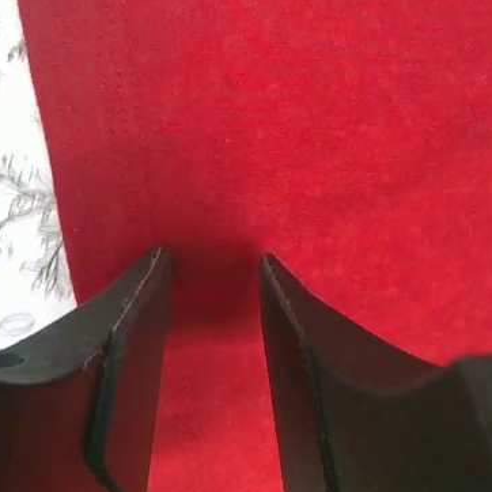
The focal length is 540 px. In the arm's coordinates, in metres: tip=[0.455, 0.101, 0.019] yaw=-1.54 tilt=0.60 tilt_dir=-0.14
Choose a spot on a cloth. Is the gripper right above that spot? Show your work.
Cloth: pixel (378, 76)
Where the gripper would land: (209, 258)
Offset right in the picture ≈ 0.046 m
Offset up in the picture ≈ 0.050 m
Picture right, in the arm's axes = (cos(yaw), sin(yaw)) = (cos(-1.54), sin(-1.54)) = (0.031, -1.000)
Picture up, in the arm's axes = (-sin(yaw), cos(yaw)) = (1.000, 0.031)
Move = offset right · picture right + offset up · picture up = 0.046 · (0.031, -1.000) + 0.050 · (1.000, 0.031) = (0.051, -0.044) m
Target = tip + move = (0.455, 0.101) + (0.051, -0.044) = (0.506, 0.057) m
Distance to move = √(0.051² + (-0.044)²) = 0.067 m
Lined up (within 0.02 m)? 0.067 ≥ 0.02, so no
